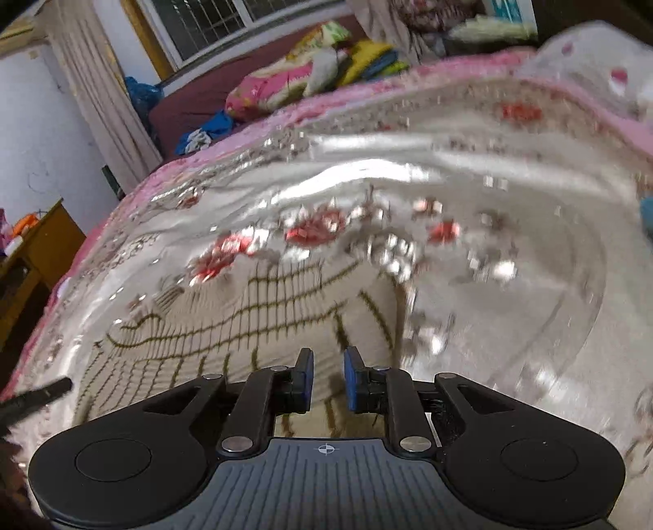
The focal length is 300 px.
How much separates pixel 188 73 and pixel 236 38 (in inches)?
16.83

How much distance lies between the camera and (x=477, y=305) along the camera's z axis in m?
0.212

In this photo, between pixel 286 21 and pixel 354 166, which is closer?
pixel 354 166

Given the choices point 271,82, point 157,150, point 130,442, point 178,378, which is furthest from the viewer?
point 157,150

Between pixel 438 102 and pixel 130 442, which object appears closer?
pixel 130 442

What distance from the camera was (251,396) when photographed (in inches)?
2.95

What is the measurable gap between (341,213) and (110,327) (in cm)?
37.8

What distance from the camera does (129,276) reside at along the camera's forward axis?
46.0 cm

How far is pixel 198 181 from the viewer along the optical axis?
67.6cm

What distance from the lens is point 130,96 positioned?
5.223 ft

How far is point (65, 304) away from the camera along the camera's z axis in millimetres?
567

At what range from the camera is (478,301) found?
21.4 centimetres

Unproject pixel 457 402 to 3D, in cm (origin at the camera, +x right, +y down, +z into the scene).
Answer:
(3.3, 3.1, 6.8)

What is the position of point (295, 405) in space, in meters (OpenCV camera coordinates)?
(-0.010, 0.037, 0.086)

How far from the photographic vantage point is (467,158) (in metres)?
0.357

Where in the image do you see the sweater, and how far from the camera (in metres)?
(244, 326), 0.271 metres

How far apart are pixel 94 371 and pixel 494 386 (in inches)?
16.90

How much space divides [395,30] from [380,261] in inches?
72.21
